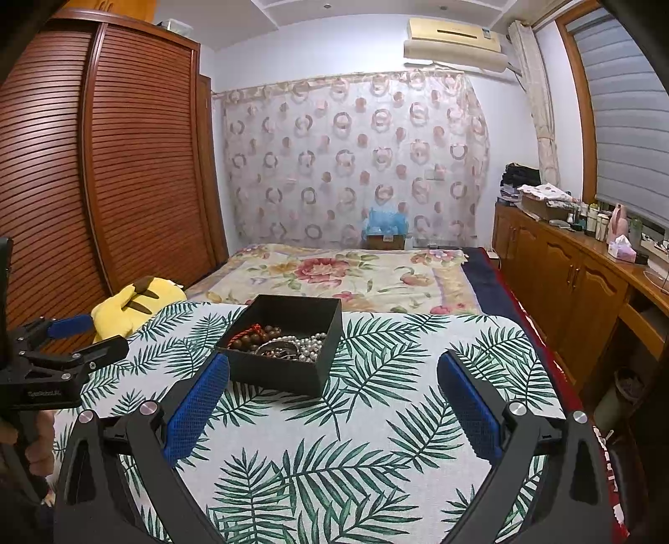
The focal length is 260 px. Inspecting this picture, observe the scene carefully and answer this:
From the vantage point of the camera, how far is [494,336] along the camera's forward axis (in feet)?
1.057

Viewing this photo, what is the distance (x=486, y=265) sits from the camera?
118.0 centimetres

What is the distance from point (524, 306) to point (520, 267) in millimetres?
285

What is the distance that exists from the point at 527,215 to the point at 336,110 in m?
1.664

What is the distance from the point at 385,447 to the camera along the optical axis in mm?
203

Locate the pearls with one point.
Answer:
(312,345)

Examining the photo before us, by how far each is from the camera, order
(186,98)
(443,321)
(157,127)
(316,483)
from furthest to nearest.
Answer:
(186,98) > (157,127) > (443,321) > (316,483)

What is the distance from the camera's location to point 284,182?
2.089 meters

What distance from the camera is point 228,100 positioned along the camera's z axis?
180.1 centimetres

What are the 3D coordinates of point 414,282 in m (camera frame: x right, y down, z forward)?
(0.364, -0.001, 1.123)

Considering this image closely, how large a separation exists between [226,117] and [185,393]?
255.8 cm

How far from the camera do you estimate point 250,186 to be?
2149 millimetres

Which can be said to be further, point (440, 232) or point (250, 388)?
point (440, 232)

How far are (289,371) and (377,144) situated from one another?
2.040 metres

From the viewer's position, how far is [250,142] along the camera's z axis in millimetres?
1969

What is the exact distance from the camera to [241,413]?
0.814ft

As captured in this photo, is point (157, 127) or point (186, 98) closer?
point (157, 127)

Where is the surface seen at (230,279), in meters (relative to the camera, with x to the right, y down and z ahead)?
(-0.488, -0.013, 1.155)

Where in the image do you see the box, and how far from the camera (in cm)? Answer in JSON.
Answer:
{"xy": [289, 377], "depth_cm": 26.1}
